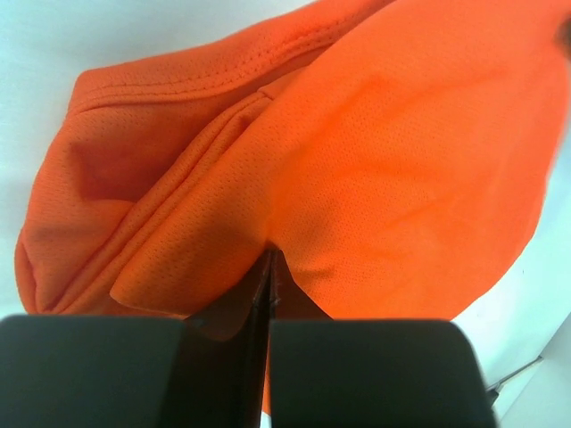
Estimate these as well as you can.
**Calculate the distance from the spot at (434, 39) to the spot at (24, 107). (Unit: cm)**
About 13.2 cm.

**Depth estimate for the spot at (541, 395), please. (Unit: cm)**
About 69.9 cm.

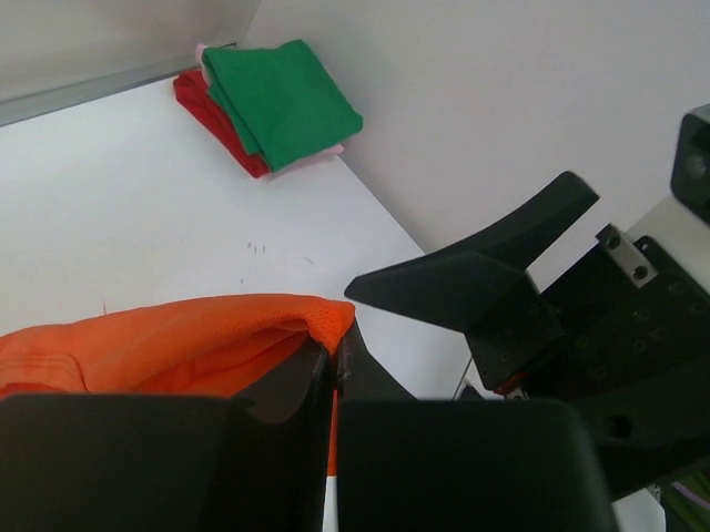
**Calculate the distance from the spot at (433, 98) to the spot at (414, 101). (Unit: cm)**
About 3.4 cm.

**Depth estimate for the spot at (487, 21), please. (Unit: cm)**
About 61.9 cm.

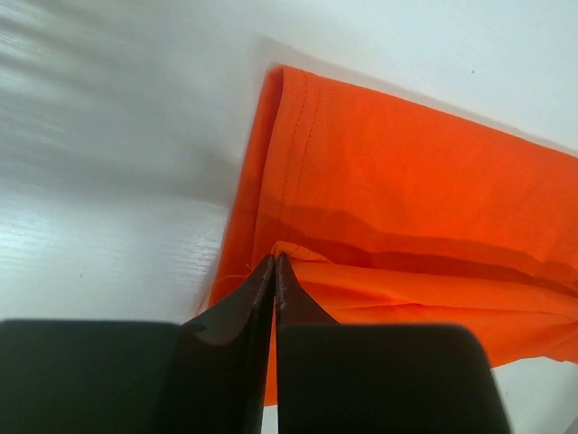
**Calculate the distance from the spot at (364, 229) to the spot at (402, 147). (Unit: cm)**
About 4.9 cm.

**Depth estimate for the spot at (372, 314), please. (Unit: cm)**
About 21.8 cm.

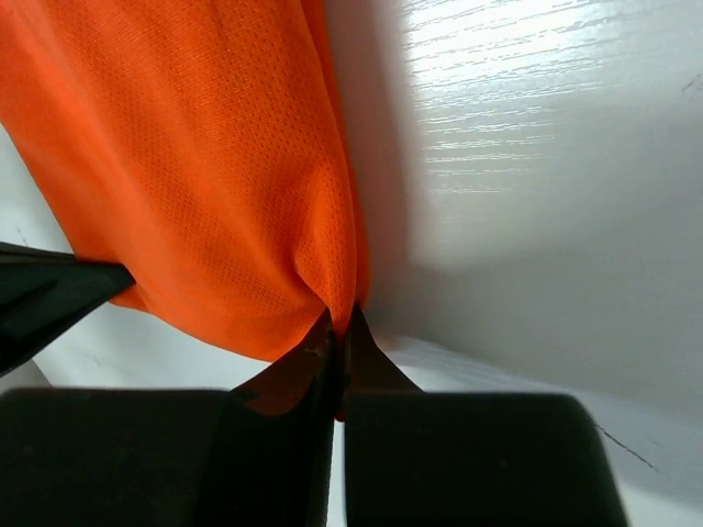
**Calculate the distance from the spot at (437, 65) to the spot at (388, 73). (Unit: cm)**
About 1.3 cm.

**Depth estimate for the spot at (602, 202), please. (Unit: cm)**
About 8.9 cm.

